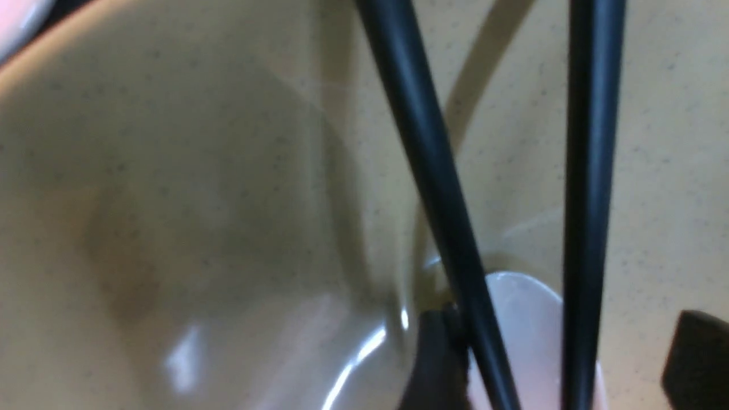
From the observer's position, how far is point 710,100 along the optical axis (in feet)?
0.53

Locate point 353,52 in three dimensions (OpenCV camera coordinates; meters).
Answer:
(-0.003, -0.039, 0.133)

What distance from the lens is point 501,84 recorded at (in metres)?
0.14

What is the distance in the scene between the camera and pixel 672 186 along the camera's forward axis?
15.6 cm

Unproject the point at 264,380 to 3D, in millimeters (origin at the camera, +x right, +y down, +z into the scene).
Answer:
(-25, 43, 127)

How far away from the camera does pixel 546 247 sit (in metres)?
0.15

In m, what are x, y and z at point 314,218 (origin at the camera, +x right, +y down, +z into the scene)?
(-0.013, 0.003, 0.131)

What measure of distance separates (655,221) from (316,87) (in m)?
0.11

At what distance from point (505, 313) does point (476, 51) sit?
0.07 m

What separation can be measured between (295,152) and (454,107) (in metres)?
0.05

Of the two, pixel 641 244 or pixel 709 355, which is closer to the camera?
pixel 709 355

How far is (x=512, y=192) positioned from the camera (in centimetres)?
14.5

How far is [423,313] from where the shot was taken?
11.7 cm

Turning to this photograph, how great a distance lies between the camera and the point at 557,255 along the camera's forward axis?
0.486 feet

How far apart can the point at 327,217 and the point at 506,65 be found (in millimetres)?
66

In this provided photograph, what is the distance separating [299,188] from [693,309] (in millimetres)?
124

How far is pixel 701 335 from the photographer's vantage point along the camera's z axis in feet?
0.37

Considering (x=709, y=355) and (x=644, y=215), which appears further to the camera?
(x=644, y=215)

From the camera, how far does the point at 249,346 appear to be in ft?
0.41
